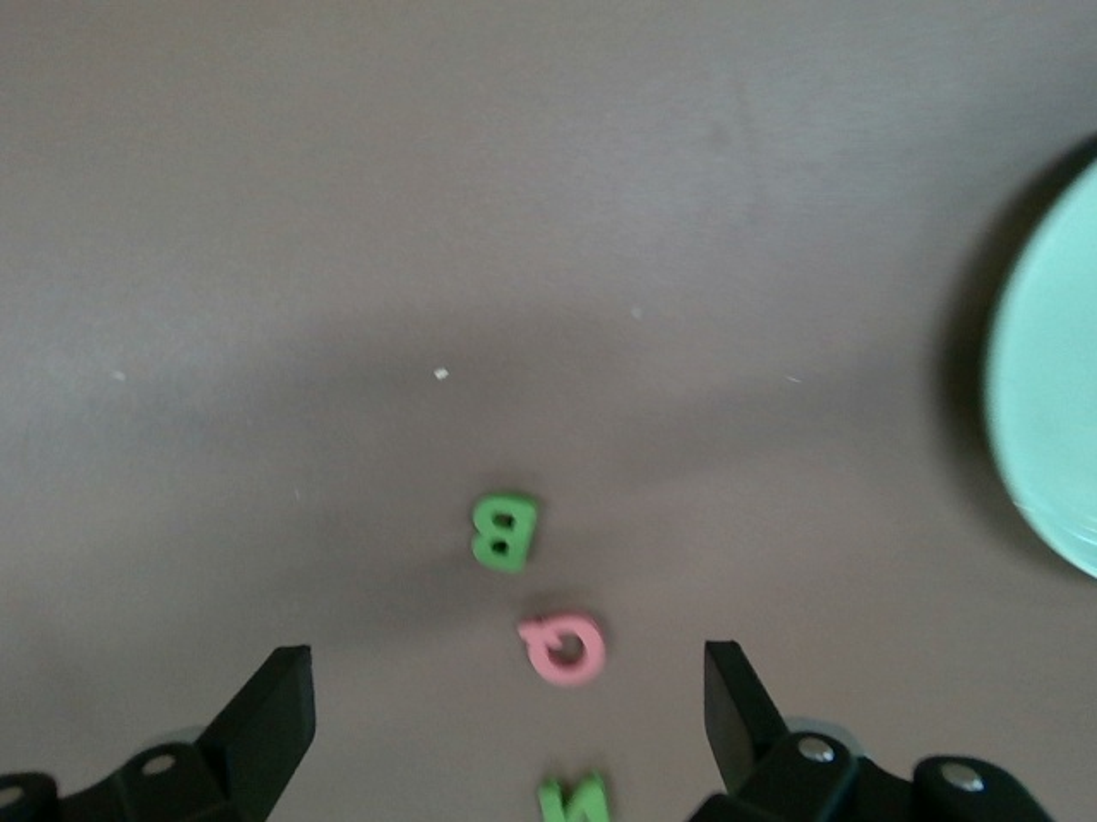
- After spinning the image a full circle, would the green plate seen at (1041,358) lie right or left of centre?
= right
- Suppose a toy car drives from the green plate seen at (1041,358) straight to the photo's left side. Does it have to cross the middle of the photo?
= yes
